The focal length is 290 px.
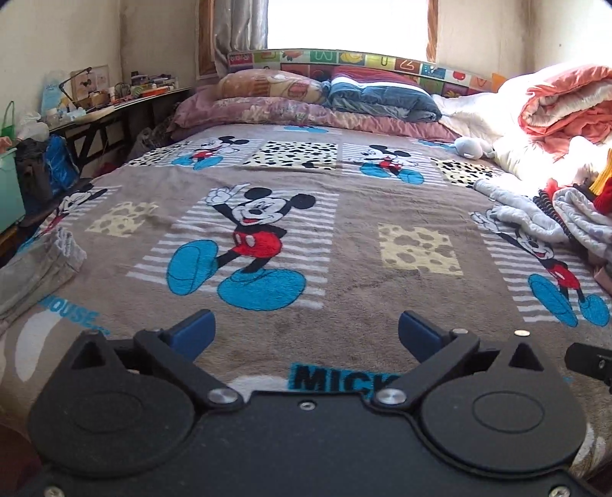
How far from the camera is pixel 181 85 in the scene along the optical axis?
5.458 feet

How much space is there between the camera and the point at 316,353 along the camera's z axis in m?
0.295

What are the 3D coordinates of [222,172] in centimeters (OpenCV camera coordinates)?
(-23.5, -20.5, 74.0)

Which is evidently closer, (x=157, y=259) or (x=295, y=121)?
(x=157, y=259)

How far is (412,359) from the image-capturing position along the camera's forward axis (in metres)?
0.287

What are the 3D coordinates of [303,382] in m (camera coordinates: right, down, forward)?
(-0.004, 0.137, 0.265)

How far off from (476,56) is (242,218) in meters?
1.904

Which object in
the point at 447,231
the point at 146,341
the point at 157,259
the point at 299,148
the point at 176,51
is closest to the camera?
the point at 146,341

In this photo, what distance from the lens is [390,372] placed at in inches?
10.77

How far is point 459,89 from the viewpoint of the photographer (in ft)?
4.766

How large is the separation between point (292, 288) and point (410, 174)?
1.903 feet

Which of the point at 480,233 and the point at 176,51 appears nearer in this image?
the point at 480,233

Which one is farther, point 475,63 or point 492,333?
point 475,63

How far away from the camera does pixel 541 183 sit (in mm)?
654

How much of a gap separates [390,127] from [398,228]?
908mm

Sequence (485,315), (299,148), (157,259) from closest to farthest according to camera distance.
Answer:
(485,315) < (157,259) < (299,148)

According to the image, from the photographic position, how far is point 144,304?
1.106ft

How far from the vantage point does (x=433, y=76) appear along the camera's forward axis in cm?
143.7

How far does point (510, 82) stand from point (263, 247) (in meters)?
1.318

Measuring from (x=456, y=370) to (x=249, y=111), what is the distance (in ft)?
4.729

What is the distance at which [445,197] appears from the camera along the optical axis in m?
0.643

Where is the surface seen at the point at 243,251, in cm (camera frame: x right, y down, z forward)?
(-10.1, 0.7, 44.4)

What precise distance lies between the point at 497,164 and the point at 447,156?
265mm
